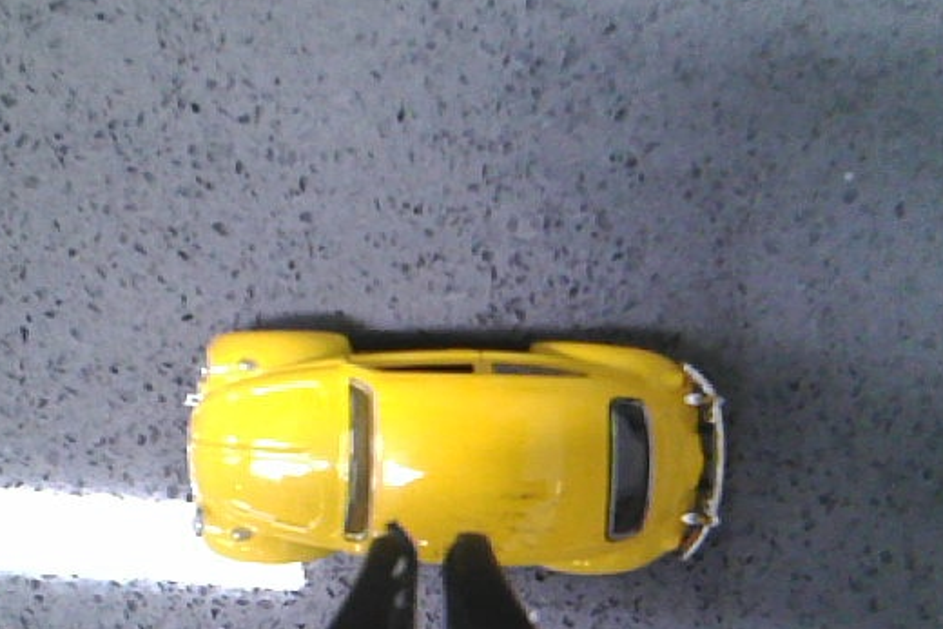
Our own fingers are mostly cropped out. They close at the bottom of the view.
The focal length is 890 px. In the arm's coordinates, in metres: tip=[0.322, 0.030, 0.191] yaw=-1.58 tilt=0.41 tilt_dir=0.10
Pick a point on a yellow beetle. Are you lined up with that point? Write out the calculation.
Yellow beetle: pixel (450, 466)
Spot straight below the gripper: (439, 517)
Offset right in the image: about 0.003 m
Offset up in the image: about 0.014 m
Image right, in the arm's axes = (cos(yaw), sin(yaw)) = (cos(-1.58), sin(-1.58)) = (-0.009, -1.000)
Image up, in the arm's axes = (-sin(yaw), cos(yaw)) = (1.000, -0.009)
Move = offset right * image right + offset up * image up = 0.003 * (-0.009, -1.000) + 0.014 * (1.000, -0.009) = (0.014, -0.003) m
New position = tip + move = (0.322, 0.030) + (0.014, -0.003) = (0.336, 0.027) m
Length of the move = sqrt(0.014^2 + (-0.003)^2) = 0.014 m
Lined up (within 0.02 m)? 0.014 < 0.02, so yes
